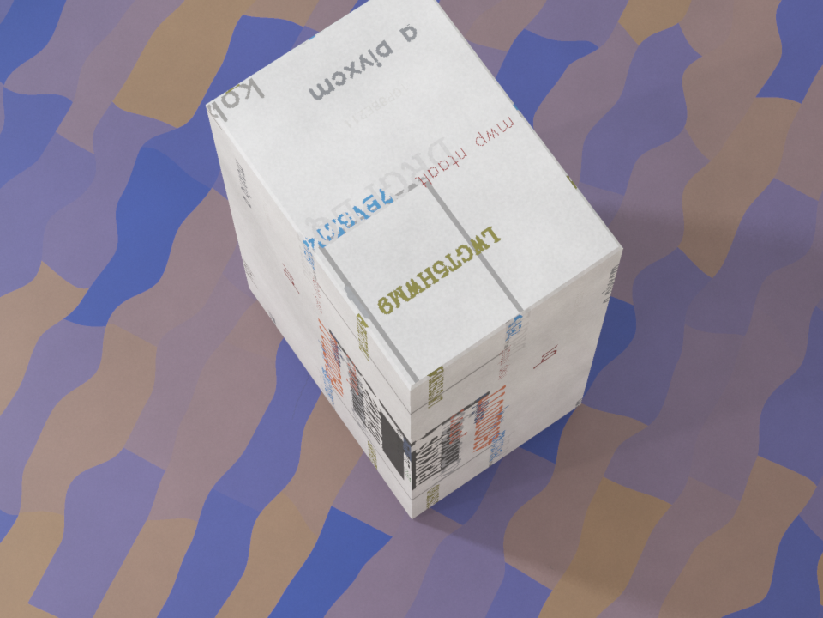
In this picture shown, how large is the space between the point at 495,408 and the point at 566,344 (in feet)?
0.098

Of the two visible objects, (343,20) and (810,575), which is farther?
(810,575)

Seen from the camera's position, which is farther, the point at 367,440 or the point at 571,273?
the point at 367,440

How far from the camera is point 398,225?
568 millimetres

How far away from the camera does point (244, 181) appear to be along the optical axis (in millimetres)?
597

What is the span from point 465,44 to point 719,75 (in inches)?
7.37

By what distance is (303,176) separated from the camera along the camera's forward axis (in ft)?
1.876

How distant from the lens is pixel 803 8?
2.476ft

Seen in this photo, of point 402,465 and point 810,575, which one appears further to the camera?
point 810,575

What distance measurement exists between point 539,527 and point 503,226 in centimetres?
16.4

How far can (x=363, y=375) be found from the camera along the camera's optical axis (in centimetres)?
61.3

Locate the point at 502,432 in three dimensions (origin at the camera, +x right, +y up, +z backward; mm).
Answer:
(27, -36, -676)

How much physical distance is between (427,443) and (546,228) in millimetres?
83

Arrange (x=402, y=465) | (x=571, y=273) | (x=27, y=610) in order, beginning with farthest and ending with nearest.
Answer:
(x=27, y=610)
(x=402, y=465)
(x=571, y=273)

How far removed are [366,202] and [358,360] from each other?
5.3 centimetres

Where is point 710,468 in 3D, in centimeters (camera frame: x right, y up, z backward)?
(9.2, -4.9, -71.1)

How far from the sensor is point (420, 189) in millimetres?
571

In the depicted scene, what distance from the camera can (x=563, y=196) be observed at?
570 millimetres

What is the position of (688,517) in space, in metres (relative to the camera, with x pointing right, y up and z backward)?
(0.085, -0.064, -0.707)

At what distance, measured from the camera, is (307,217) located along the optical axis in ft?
1.866

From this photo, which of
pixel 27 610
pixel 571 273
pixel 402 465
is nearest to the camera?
pixel 571 273

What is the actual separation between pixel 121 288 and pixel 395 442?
134 millimetres

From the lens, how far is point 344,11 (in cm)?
75.5
